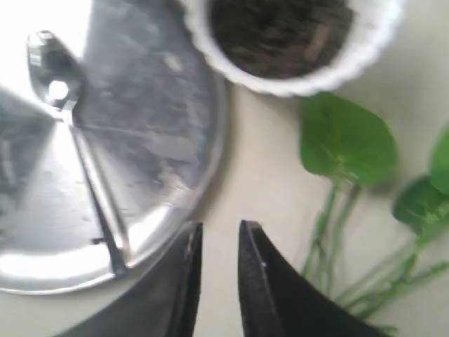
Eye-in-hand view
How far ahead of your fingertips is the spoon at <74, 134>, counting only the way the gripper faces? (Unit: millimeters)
About 166 mm along the axis.
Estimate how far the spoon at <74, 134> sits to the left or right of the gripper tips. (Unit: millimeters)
Maybe 118 mm left.
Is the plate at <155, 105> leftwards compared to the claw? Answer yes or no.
Yes.
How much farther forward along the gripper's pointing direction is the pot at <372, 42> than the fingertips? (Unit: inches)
4.4 in or so.
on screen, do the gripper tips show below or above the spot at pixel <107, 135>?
The gripper tips appear below the spot at pixel <107, 135> in the picture.
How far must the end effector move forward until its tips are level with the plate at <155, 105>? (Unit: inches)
The plate at <155, 105> is 6.9 in ahead.
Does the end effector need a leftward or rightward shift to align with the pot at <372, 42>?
Right, no doubt.
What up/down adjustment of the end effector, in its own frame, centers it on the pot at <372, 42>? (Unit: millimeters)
Move the gripper 61 mm up.
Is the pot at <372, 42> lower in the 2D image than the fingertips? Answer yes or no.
No.
